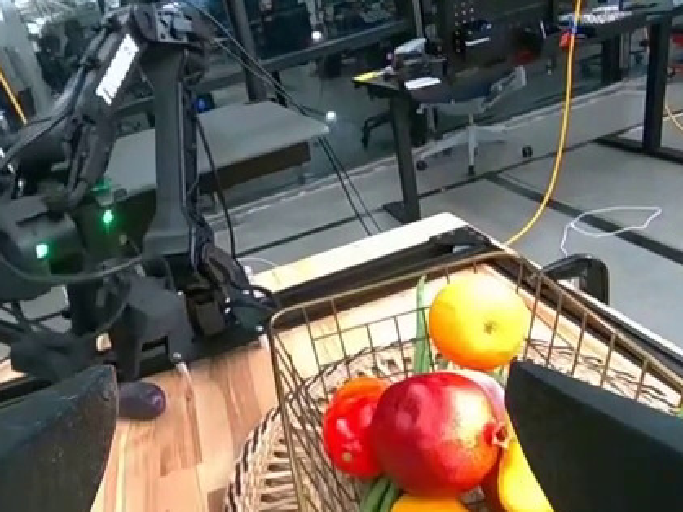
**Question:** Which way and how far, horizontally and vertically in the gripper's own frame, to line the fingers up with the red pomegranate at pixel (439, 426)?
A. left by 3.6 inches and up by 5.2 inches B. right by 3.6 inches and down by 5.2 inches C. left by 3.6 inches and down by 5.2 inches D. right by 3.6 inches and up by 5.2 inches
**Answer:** B. right by 3.6 inches and down by 5.2 inches

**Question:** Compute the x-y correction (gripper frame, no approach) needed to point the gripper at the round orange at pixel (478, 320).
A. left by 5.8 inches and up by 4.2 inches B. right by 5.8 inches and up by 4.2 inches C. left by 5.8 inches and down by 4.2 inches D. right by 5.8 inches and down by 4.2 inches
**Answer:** D. right by 5.8 inches and down by 4.2 inches

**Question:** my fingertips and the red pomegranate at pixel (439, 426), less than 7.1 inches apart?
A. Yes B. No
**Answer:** B. No

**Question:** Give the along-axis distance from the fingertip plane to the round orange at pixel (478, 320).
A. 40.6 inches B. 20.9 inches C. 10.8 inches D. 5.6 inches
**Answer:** C. 10.8 inches

